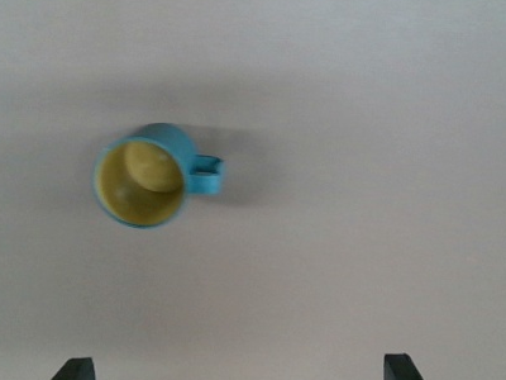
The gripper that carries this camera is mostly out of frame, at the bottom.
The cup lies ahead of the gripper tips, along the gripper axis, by 34 cm.
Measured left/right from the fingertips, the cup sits 11 cm left.
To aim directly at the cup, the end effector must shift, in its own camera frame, up.
